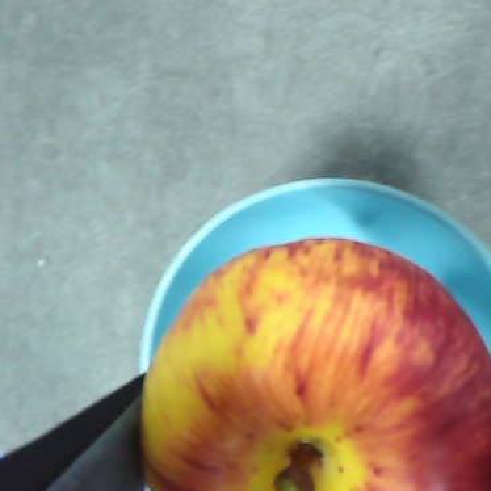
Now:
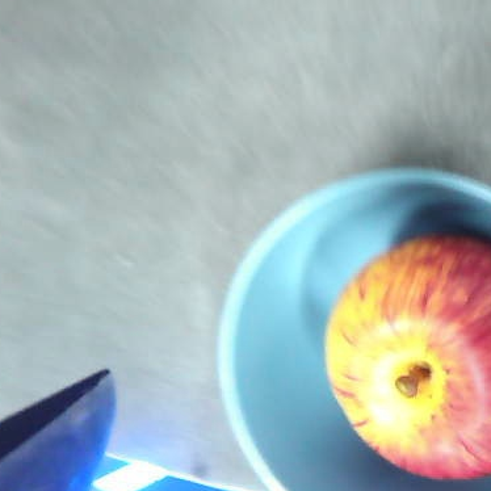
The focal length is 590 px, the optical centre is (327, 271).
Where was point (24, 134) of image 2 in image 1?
out of view
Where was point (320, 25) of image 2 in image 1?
[254, 26]
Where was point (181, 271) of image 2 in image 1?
[104, 277]
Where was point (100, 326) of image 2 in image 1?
[17, 333]
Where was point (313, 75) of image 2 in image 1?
[245, 78]
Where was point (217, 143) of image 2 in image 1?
[144, 144]
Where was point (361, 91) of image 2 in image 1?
[294, 96]
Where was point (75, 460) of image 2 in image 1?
on the gripper
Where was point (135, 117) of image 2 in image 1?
[58, 113]
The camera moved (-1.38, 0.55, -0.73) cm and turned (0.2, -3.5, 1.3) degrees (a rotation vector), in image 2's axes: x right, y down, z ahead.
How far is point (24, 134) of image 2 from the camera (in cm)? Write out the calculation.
Same point in image 1: out of view, so can't triangulate
Estimated depth ≈ 28.4 cm
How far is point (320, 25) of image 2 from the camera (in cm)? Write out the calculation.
Same point in image 1: (254, 26)
Lens distortion: small
Corrected for the turn = (254, 26) rotated by (-0.2, 3.5, -1.3) degrees = (285, 31)
Parallax in x = 285 - 320 = -35 px
Pixels from centre = 285 - 327 = -42 px
Depth = (focal length · move right - pixels from centre · move ahead) / parallax = (590 · (-1.38) - (-42) · (-0.73)) / (-35) = (-814.2 - 30.66) / (-35) = -844.86 / (-35) = 24.1 cm
